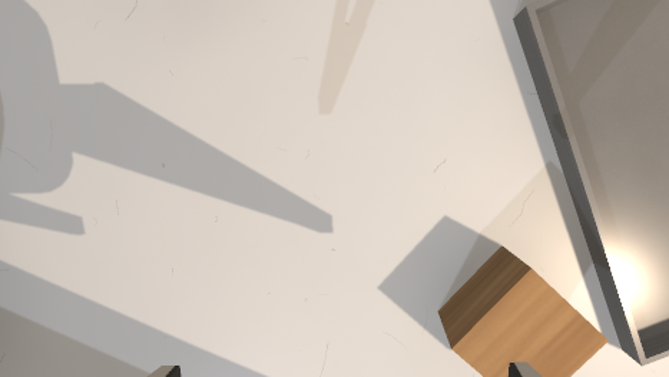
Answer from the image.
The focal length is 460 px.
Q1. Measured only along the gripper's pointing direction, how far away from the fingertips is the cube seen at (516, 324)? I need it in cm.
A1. approx. 4cm

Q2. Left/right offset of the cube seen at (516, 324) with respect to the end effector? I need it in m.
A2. right: 0.06m

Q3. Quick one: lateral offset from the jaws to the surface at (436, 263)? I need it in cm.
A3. right: 3cm

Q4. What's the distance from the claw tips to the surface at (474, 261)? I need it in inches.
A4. approx. 4in

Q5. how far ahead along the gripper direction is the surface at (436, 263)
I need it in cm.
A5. approx. 9cm

